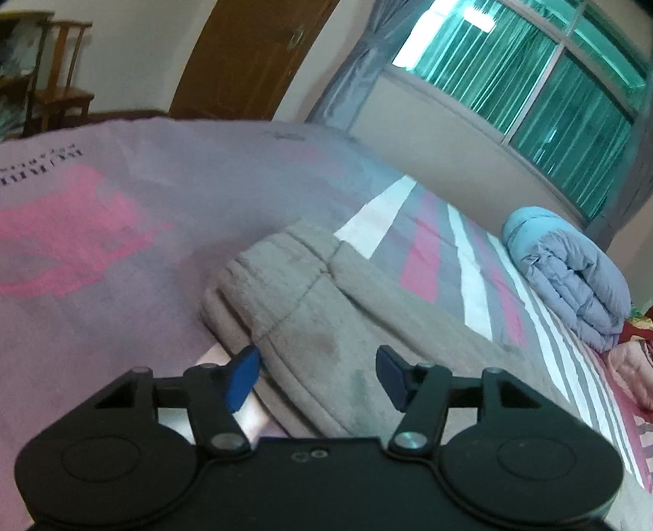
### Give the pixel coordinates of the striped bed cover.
(474, 279)

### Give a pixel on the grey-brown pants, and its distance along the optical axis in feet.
(311, 296), 0.6 ft

